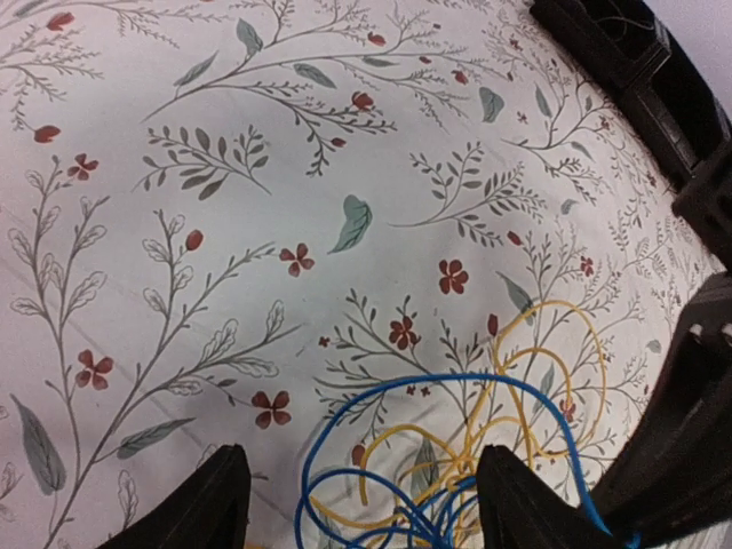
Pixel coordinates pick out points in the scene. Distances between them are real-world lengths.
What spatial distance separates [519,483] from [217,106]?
0.167m

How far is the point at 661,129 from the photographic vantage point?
10.75 inches

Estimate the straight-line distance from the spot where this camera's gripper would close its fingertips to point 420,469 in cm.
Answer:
5.5

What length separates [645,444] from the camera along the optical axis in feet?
0.263

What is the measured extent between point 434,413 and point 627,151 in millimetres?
298

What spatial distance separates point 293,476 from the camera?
0.393ft

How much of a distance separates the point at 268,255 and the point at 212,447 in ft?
0.231

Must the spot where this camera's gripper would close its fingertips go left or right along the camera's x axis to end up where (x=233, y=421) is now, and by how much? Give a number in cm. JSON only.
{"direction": "left", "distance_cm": 4.3}

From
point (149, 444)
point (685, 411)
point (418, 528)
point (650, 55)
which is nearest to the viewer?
point (685, 411)

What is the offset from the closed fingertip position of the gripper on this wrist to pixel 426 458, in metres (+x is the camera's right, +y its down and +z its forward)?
(0.025, 0.022, 0.045)

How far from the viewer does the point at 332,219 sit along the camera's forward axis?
0.501 feet

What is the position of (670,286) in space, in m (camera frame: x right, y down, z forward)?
(0.256, 0.014, 0.254)

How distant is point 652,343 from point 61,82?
377 millimetres

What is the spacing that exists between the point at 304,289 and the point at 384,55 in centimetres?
14.0

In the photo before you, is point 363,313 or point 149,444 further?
point 363,313

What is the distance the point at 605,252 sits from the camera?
8.72 inches

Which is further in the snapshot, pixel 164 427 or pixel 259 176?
pixel 259 176

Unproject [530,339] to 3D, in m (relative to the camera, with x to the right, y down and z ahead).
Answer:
(0.081, 0.034, 0.175)

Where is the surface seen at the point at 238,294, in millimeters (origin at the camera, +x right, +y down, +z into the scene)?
(-43, 9, 131)

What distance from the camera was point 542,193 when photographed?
209 mm

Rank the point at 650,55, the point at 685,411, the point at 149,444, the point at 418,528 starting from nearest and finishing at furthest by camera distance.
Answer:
the point at 685,411, the point at 149,444, the point at 418,528, the point at 650,55

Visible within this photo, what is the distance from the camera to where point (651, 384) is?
0.689 feet

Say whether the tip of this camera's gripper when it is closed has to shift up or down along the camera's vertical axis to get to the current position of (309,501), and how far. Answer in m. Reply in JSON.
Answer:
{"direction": "down", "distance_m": 0.029}

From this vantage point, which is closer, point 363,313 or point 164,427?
point 164,427

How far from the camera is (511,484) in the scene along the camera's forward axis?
7.1cm

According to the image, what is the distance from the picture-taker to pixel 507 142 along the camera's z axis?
0.210 metres

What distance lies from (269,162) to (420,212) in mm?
68
